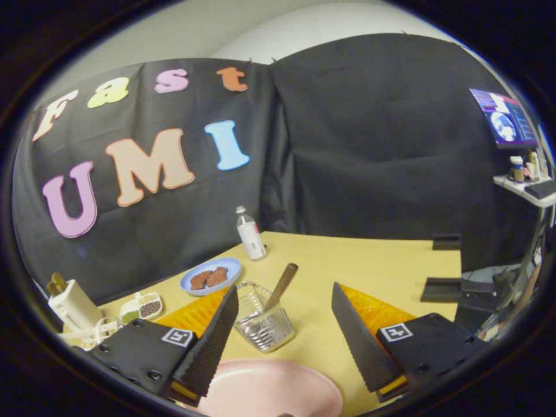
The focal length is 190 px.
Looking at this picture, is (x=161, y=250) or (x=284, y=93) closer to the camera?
(x=161, y=250)

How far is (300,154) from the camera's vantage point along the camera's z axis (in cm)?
109.7

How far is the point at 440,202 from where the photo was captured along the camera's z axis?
0.605 meters

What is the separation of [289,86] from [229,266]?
4.074 feet

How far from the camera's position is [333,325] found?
233mm

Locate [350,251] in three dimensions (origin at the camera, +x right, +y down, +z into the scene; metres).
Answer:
(0.193, 0.129, 0.467)

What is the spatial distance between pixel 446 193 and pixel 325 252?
63.5 centimetres

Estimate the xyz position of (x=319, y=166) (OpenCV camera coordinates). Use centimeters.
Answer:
(23.3, -27.2, 102.4)

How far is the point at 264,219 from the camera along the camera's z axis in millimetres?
1060

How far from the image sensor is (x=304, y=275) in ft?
1.396

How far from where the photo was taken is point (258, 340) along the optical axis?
0.200m

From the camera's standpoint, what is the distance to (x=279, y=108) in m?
1.099

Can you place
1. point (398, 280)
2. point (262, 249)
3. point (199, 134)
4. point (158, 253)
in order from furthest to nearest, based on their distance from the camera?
1. point (199, 134)
2. point (158, 253)
3. point (262, 249)
4. point (398, 280)

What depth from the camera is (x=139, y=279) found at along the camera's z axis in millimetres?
613

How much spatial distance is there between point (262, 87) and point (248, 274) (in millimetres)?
1304

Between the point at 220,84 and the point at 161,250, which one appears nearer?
the point at 161,250

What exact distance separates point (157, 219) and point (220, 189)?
348 millimetres

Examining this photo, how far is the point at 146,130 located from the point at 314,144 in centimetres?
89.9

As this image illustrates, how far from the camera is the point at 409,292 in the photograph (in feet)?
0.771

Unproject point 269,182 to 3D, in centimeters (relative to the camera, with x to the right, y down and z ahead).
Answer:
(-5.2, -16.9, 107.3)

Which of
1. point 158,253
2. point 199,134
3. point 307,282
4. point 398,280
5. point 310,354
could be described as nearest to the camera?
point 310,354

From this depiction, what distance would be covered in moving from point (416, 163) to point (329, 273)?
68.5 centimetres

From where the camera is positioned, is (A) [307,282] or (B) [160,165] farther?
(B) [160,165]
